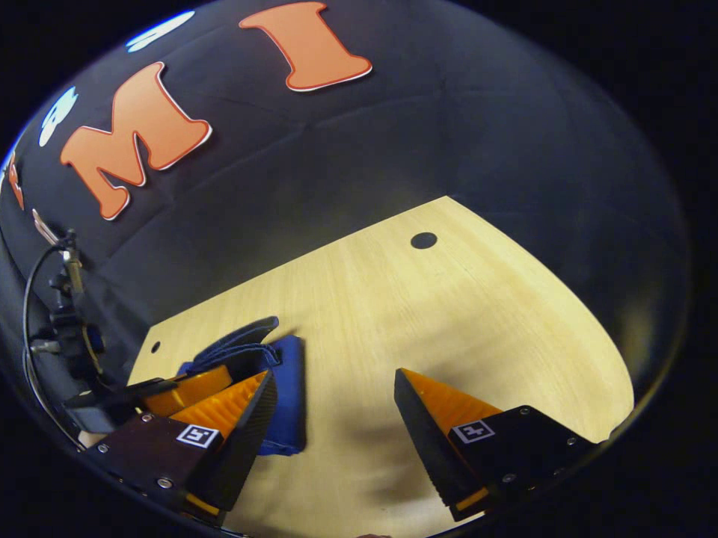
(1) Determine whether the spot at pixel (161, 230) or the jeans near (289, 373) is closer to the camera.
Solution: the jeans near (289, 373)
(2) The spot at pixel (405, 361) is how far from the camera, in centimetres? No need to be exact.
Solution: 29 centimetres
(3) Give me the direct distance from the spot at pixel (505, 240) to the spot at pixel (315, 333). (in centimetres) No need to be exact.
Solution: 39 centimetres
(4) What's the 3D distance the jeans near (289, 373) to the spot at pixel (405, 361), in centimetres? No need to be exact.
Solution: 16 centimetres
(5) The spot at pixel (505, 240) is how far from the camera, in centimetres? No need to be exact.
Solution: 38 centimetres
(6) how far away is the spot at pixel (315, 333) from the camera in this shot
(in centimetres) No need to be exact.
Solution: 39 centimetres
